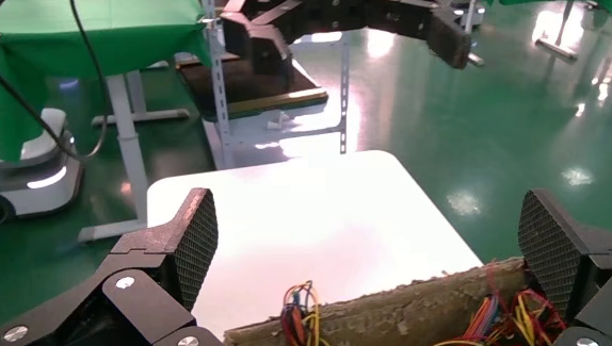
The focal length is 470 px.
Q1. How much distance separates the camera from point (512, 98)?
A: 4.77 m
B: 3.02 m
A1. B

Q2. How much distance separates the camera from point (128, 188)?
A: 3.90 m
B: 0.60 m
C: 2.09 m
D: 1.12 m
A2. C

Q3. How much distance separates the camera from point (285, 149)?
A: 2.21 m
B: 1.02 m
C: 4.80 m
D: 0.47 m
A3. A

Q4. How much distance separates the camera from point (14, 67)?
A: 1.48 m
B: 3.44 m
C: 2.25 m
A4. A

Q5. How much distance separates the camera from point (36, 256)?
A: 1.19 m
B: 1.76 m
A5. B

Q6. How much distance separates the camera from point (222, 105)?
A: 1.87 m
B: 1.29 m
C: 0.90 m
D: 0.62 m
A6. A

Q7. Camera-to-point (521, 36) range?
A: 4.12 m
B: 7.27 m
C: 12.83 m
D: 22.65 m
A7. A

Q8. Distance, point (36, 256) to point (128, 188)?
A: 0.81 m
B: 0.46 m
A8. B

